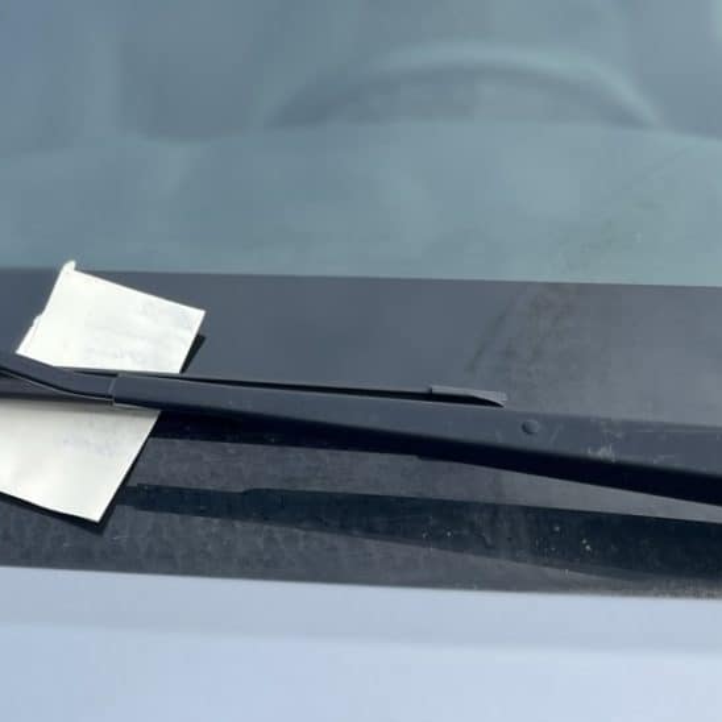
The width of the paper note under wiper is 7 centimeters.
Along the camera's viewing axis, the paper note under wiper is 73 centimeters out.
